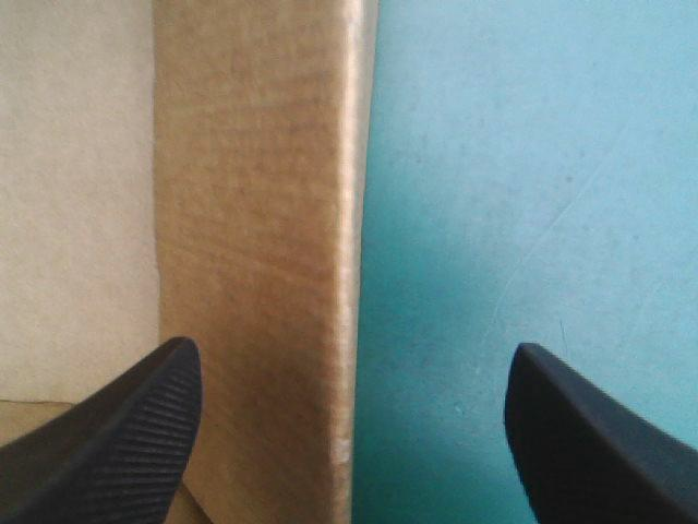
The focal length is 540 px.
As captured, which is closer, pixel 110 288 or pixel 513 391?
pixel 513 391

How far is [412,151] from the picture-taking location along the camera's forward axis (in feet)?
0.652

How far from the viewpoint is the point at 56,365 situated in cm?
21.1

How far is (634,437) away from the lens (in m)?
0.082

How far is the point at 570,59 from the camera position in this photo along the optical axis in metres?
0.192

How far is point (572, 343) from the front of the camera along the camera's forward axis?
200 mm

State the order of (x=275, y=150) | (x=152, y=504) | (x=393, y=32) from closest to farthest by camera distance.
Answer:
(x=152, y=504)
(x=275, y=150)
(x=393, y=32)

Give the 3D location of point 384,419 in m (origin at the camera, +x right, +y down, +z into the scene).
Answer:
(0.014, 0.070, 0.206)

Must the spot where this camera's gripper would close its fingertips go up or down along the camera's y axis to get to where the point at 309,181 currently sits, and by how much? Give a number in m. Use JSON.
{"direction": "up", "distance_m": 0.044}

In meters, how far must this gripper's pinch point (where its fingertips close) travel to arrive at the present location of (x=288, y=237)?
0.036

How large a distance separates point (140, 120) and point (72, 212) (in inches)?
1.72

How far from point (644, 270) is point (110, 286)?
0.650ft

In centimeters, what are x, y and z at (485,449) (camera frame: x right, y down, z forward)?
(5.2, 8.0, 20.4)

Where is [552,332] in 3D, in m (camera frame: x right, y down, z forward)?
(0.076, 0.035, 0.200)

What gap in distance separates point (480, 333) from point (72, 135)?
0.170 m

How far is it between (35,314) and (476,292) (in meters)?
0.169

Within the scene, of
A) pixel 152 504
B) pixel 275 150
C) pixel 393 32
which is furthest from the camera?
pixel 393 32

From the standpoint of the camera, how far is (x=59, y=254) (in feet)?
0.682

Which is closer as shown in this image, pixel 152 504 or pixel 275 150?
pixel 152 504

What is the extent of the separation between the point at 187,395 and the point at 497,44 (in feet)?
0.514

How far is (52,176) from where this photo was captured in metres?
0.206

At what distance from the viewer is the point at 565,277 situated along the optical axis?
199 millimetres

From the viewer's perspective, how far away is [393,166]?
20.0cm

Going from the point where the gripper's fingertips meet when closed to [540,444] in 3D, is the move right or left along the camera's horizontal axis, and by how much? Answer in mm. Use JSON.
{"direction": "right", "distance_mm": 35}

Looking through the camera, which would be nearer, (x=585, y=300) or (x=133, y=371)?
(x=133, y=371)

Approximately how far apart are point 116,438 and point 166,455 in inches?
0.92

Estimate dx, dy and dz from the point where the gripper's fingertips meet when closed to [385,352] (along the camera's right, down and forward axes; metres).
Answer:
(0.013, 0.012, 0.082)
